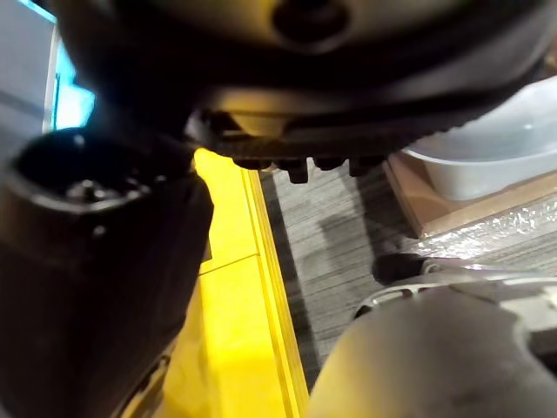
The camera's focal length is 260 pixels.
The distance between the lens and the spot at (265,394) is 42.4 cm.
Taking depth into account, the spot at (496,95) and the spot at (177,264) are 8.9 cm apart.
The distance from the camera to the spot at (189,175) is 6.4 cm.
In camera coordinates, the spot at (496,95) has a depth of 6.5 cm.
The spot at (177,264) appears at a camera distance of 6.3 cm.
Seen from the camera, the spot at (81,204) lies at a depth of 4.5 cm.
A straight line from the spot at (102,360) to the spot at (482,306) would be 16.7 cm long.
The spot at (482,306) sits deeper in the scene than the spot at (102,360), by 9.2 cm.
